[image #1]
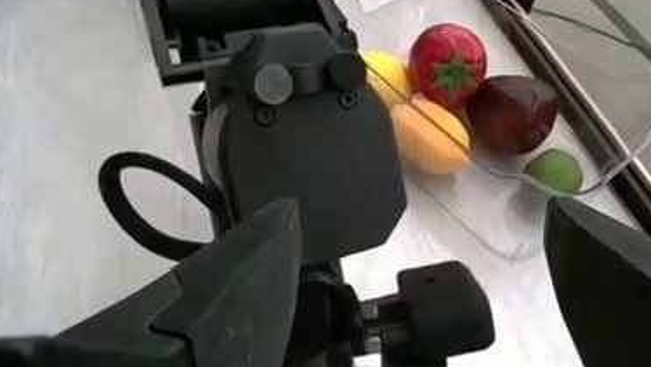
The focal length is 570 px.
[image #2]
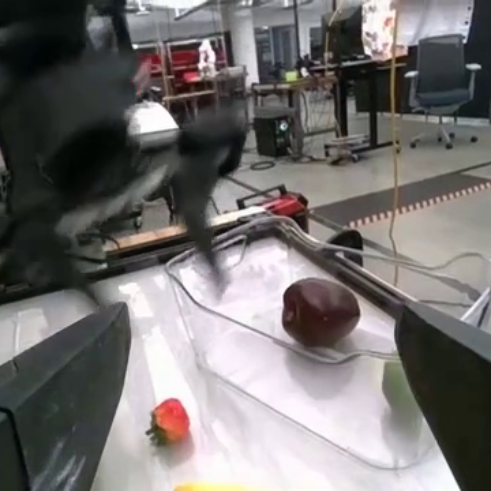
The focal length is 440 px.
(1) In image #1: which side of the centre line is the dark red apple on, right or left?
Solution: right
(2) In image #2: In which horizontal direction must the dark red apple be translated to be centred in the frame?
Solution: left
